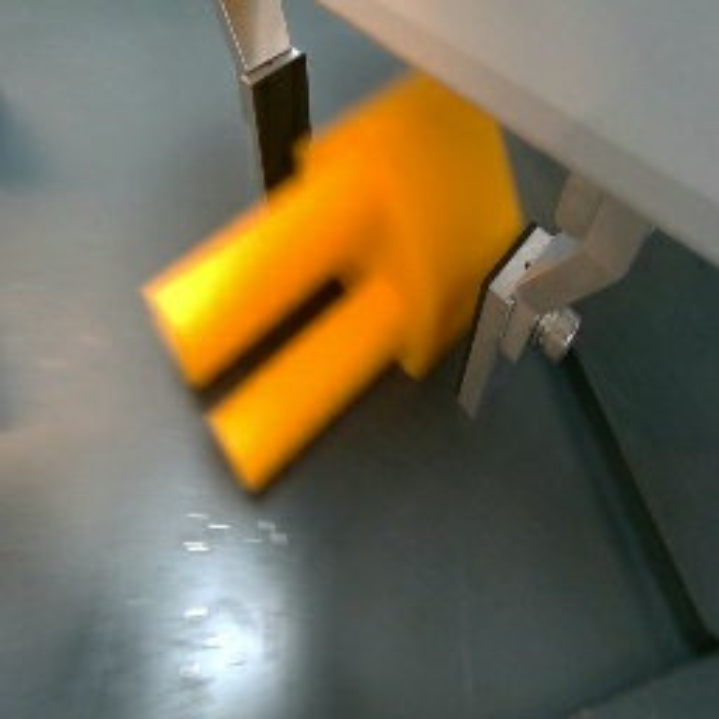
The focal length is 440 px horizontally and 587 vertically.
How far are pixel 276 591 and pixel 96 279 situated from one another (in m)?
0.10

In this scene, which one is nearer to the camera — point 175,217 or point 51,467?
point 51,467

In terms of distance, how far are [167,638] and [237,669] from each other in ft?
0.06

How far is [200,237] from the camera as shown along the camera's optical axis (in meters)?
0.17

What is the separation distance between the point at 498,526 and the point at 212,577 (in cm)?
8.4

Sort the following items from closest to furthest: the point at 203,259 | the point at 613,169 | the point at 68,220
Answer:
the point at 613,169 < the point at 203,259 < the point at 68,220

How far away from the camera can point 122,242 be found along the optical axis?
162 millimetres

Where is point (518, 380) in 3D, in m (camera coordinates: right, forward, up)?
(0.059, 0.156, -0.006)

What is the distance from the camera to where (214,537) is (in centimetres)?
12.3

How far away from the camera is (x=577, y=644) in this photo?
12.1cm

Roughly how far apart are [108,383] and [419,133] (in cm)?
11.1

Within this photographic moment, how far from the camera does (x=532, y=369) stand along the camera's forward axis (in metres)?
0.16

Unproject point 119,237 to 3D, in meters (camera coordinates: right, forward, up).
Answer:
(-0.087, 0.163, 0.034)

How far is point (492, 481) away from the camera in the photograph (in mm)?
139

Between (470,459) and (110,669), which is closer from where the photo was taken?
(110,669)

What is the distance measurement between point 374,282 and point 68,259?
11.2 cm

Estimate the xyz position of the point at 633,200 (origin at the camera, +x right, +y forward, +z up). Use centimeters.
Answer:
(4.2, 6.4, 1.8)

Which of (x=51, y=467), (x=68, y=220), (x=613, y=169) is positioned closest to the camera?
(x=613, y=169)

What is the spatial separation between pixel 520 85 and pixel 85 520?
13.2cm

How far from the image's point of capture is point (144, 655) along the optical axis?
11.0 centimetres

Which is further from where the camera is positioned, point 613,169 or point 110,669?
point 110,669

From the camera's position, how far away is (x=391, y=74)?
0.23 metres

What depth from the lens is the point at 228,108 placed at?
20.1 centimetres
